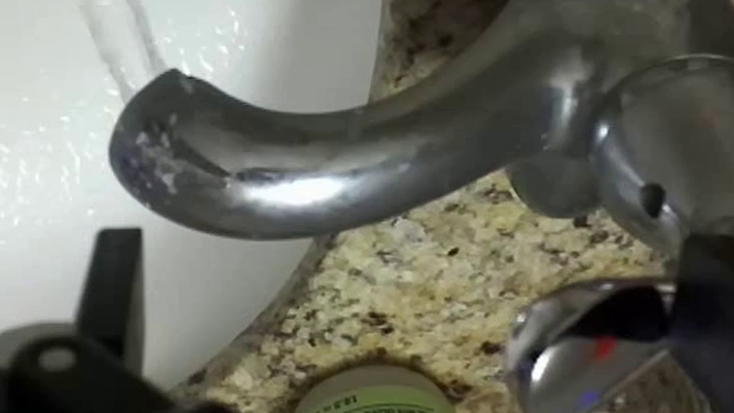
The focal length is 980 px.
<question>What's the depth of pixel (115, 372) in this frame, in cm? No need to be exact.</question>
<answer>approximately 11 cm</answer>
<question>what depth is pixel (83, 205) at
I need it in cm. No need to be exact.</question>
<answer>approximately 45 cm</answer>
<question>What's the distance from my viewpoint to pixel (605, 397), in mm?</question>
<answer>approximately 172 mm</answer>
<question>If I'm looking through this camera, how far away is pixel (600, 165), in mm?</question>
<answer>approximately 245 mm</answer>
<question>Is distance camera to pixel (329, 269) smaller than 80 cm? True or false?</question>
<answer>true</answer>
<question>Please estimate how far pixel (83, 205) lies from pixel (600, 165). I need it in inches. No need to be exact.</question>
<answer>approximately 11 in</answer>
